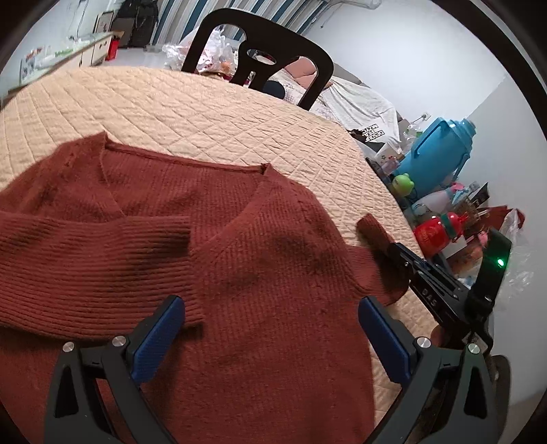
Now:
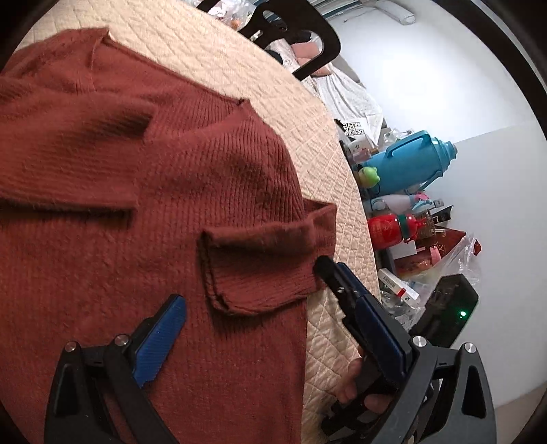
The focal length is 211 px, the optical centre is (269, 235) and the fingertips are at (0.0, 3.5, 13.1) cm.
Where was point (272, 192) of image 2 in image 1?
[320, 256]
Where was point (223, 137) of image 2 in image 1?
[259, 220]
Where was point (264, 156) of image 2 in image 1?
[303, 224]
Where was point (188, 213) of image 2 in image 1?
[250, 306]
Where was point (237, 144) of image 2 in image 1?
[274, 223]
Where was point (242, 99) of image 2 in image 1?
[264, 165]
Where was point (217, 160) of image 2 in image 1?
[261, 246]
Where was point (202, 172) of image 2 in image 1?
[252, 265]
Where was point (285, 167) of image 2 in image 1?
[325, 228]
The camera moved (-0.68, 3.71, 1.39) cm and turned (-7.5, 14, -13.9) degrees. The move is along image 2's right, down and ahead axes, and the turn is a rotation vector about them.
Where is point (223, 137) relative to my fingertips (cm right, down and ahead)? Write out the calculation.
In image 1: (259, 220)
Lens distortion: too large to triangulate
Depth ≈ 15.3 cm
Right of the camera ≈ -3.7 cm
Down from the camera ≈ -7.8 cm
Offset = (right, down, depth) - fingertips = (-3.7, -7.8, 15.3) - (0.0, 3.5, 13.1) = (-3.7, -11.3, 2.2) cm
Between the fingers? no
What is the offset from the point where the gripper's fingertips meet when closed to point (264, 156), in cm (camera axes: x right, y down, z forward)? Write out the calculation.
In image 1: (303, 224)
Lens distortion: too large to triangulate
Depth ≈ 17.4 cm
Right of the camera ≈ -0.4 cm
Down from the camera ≈ -6.8 cm
Offset = (right, down, depth) - fingertips = (-0.4, -6.8, 17.4) - (0.0, 3.5, 13.1) = (-0.4, -10.3, 4.3) cm
Between the fingers? no
